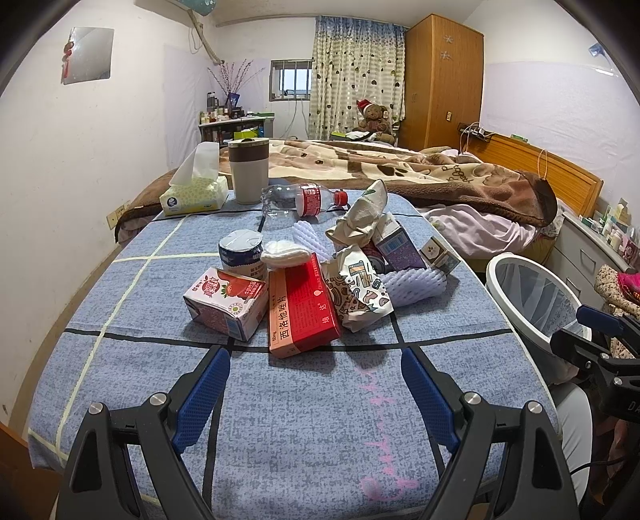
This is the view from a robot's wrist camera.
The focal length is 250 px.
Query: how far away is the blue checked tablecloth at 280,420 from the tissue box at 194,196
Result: 43.5 cm
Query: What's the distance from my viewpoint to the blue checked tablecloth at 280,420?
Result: 15.8 cm
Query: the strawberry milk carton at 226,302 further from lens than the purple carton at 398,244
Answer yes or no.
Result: no
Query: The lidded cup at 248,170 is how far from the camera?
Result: 43.5 cm
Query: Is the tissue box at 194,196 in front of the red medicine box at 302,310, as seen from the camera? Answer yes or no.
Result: no
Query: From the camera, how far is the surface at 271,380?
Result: 18.5 cm
